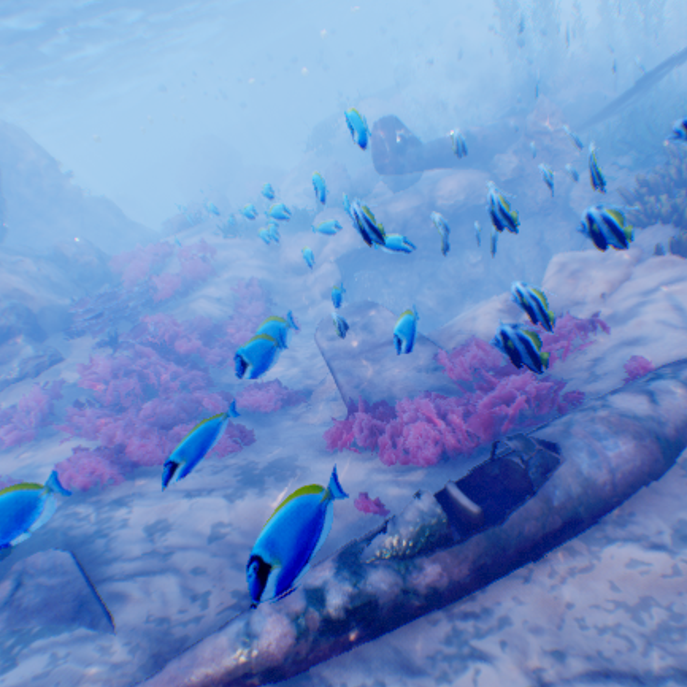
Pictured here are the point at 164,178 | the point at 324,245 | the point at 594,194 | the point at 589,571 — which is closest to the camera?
the point at 589,571

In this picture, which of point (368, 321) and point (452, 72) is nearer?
point (368, 321)

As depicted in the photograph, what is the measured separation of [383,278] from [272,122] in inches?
1680

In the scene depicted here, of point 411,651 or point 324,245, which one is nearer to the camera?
point 411,651

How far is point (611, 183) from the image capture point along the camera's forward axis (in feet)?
48.6

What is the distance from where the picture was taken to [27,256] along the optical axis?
1843 centimetres

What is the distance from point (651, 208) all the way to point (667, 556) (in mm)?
7692

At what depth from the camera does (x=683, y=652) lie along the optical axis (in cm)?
417

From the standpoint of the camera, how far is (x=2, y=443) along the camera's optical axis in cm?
1101

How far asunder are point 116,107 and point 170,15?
32.0 m

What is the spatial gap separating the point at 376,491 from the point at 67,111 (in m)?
56.6

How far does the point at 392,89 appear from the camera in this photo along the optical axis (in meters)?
40.9

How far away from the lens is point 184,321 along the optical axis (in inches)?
601

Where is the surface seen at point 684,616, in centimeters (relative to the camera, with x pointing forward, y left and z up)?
(445, -313, -251)

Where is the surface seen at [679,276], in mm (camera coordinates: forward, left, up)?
(8695, -5700, 1100)

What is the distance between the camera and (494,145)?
18886mm

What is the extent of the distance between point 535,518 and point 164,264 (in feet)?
60.1

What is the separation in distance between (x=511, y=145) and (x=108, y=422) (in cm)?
1599

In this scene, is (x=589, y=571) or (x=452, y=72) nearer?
(x=589, y=571)

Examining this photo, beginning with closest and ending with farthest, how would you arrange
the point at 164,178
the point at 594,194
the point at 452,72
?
1. the point at 594,194
2. the point at 452,72
3. the point at 164,178

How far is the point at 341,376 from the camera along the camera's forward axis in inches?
384

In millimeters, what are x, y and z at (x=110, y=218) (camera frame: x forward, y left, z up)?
(30099, 13474, 7126)

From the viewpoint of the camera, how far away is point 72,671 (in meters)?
4.61
